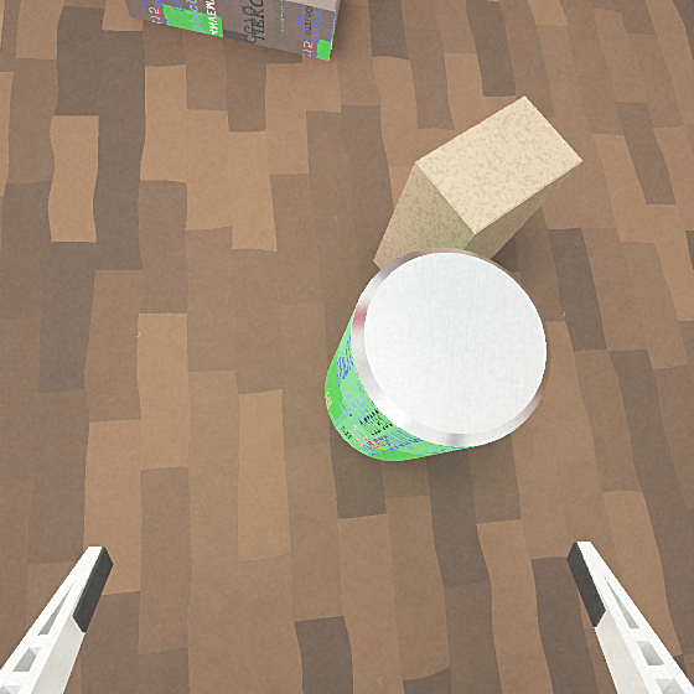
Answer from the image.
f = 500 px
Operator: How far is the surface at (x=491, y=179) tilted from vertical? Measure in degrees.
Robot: 90°
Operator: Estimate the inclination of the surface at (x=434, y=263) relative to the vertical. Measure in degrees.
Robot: 90°
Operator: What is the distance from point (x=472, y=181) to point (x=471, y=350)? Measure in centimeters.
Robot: 7.8 cm
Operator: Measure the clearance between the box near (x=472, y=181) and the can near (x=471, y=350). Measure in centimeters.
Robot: 1.4 cm
